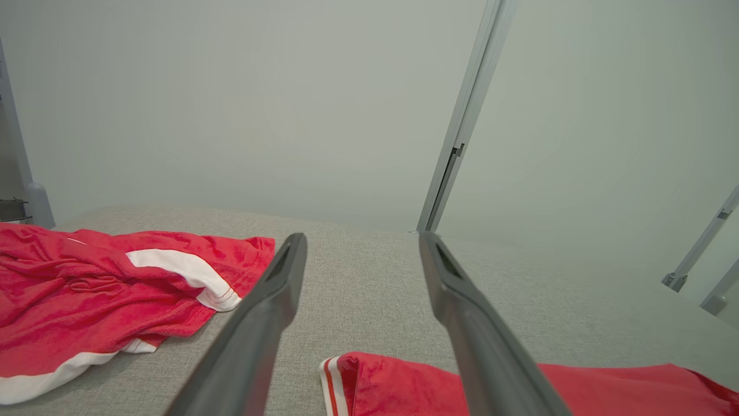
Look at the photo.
What's the z-distance of the surface at x=170, y=307 from the camera? Use millimeters. Just the number. 239
What depth would a depth sensor at the camera report for the surface at x=206, y=139? Use millimeters. Just the number. 639
Need the closer of the surface at x=95, y=18 and the surface at x=334, y=324 to the camera. surface at x=334, y=324
